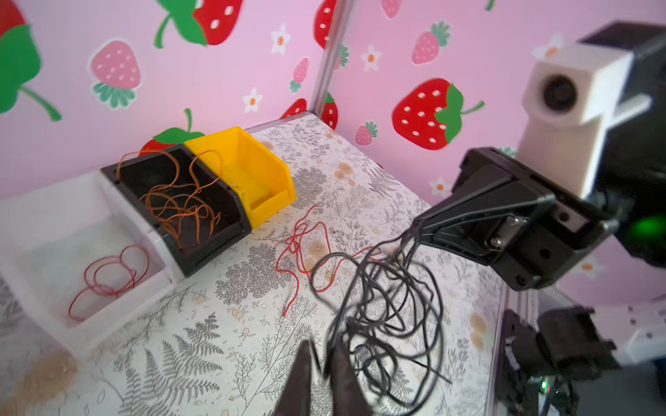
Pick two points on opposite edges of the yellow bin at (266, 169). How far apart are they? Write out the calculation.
Actual size ~ 18.7 cm
Opposite edges: (218, 132), (280, 210)
Size in the image = sqrt((280 - 218)**2 + (210 - 132)**2) = 100 px
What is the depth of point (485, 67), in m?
0.524
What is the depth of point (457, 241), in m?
0.181
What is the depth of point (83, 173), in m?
0.410
